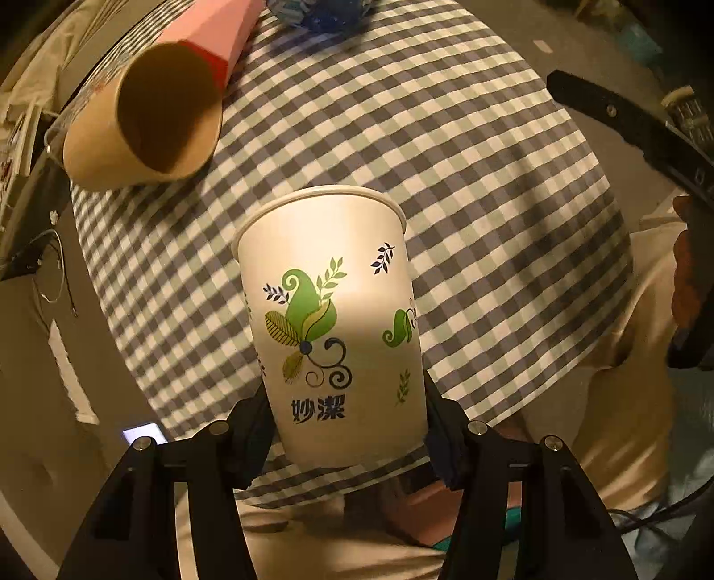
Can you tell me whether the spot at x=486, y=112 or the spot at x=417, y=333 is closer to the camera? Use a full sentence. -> Of the two, the spot at x=486, y=112 and the spot at x=417, y=333, the one nearest the camera is the spot at x=417, y=333.
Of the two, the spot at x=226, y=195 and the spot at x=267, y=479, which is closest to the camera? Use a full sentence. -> Between the spot at x=226, y=195 and the spot at x=267, y=479, the one more in the foreground is the spot at x=226, y=195.
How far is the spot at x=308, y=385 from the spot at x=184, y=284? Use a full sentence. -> The spot at x=308, y=385 and the spot at x=184, y=284 sit about 12.5 centimetres from each other.
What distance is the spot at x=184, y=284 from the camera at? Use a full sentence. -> The distance between the lens and the spot at x=184, y=284 is 15.3 centimetres.
